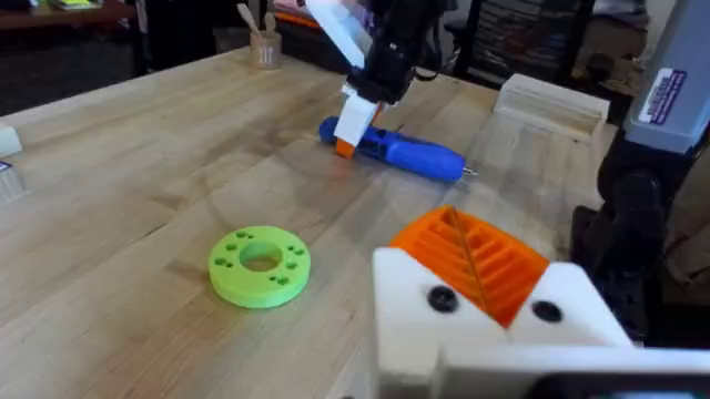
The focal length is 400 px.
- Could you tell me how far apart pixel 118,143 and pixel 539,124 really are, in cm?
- Approximately 70.2 centimetres.
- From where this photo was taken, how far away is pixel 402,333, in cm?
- I'd estimate 10.0 centimetres.
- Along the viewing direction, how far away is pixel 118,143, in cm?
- Its depth is about 51.0 centimetres.
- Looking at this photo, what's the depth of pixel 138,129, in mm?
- Pixel 138,129 sits about 544 millimetres away.
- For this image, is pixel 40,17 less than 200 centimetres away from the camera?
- Yes.
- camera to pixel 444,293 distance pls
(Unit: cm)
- Roughly 11.3 centimetres.
